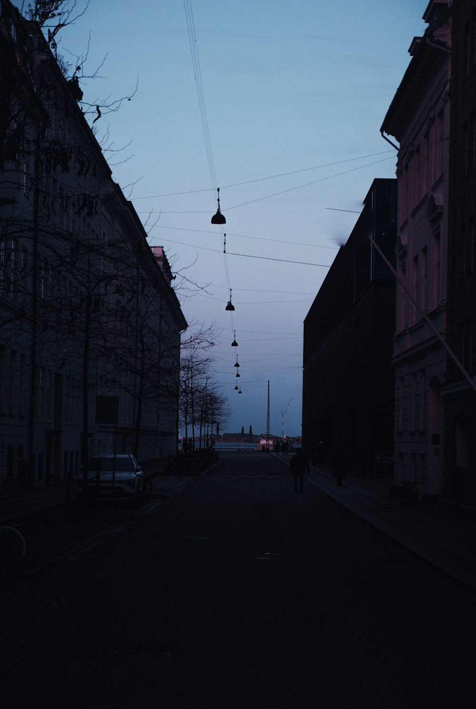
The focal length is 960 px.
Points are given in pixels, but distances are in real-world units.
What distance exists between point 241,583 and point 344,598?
1623mm

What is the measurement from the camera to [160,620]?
30.5ft

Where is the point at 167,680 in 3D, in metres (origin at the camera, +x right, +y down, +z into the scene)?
(-0.50, 2.30, 6.82)

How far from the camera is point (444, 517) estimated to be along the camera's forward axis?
24781 millimetres

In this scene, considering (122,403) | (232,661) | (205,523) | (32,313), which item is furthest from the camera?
(122,403)

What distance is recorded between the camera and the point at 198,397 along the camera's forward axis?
227 ft

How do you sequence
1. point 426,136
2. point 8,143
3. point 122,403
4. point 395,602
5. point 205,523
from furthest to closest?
1. point 122,403
2. point 426,136
3. point 205,523
4. point 8,143
5. point 395,602

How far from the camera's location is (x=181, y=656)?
25.1ft

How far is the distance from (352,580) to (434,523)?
10489 millimetres

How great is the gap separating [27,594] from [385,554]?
23.2ft

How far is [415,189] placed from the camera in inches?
1336

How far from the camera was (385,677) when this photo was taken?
22.9ft

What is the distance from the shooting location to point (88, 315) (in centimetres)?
2334

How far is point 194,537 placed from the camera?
1853 centimetres

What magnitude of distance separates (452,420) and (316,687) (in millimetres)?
19648

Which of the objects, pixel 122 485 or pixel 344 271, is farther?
pixel 344 271

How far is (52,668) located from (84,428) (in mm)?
18810

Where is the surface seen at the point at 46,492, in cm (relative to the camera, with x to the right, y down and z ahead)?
(-657, 474, 3306)

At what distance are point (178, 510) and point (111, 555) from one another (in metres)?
11.5

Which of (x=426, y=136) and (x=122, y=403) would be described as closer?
(x=426, y=136)

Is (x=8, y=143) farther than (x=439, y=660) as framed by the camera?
Yes

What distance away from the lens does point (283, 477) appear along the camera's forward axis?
179 ft

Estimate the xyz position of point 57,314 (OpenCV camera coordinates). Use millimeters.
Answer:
(-2905, -648, 15539)
